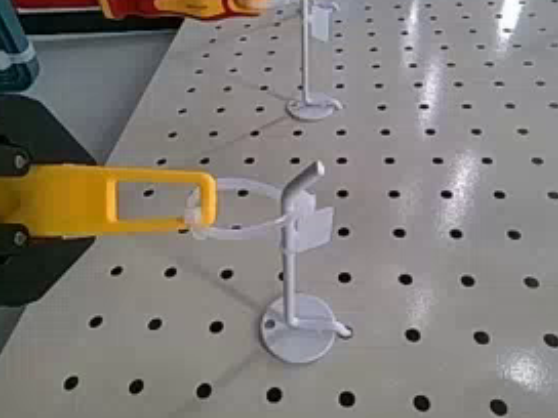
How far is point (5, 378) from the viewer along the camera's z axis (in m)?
0.191

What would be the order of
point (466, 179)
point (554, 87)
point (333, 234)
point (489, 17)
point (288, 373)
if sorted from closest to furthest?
point (288, 373), point (333, 234), point (466, 179), point (554, 87), point (489, 17)

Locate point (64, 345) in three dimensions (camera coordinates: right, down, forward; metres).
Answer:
(-0.097, 0.062, 0.200)

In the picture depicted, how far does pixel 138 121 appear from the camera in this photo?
321mm

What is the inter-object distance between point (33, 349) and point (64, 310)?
2.1 centimetres

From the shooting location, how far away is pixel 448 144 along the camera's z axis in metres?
0.277

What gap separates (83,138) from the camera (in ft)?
1.214

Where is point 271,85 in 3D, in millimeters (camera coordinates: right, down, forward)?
(-6, -96, 341)

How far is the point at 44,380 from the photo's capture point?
189 millimetres

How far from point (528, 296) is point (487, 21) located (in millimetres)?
290

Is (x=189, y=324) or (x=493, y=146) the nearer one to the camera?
(x=189, y=324)

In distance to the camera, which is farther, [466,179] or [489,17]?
[489,17]

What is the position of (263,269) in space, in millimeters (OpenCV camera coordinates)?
(-8, 30, 221)

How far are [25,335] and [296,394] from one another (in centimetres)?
12.8

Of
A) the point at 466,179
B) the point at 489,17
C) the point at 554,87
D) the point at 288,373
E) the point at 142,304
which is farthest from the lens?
the point at 489,17

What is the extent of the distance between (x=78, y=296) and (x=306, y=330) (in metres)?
0.113

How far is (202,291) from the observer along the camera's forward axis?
215mm

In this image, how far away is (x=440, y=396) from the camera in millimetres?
174

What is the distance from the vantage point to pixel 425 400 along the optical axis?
0.175 meters

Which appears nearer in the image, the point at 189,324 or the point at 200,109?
the point at 189,324

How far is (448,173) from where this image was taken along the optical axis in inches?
10.24

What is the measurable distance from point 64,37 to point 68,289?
0.403 metres

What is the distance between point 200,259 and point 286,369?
74mm
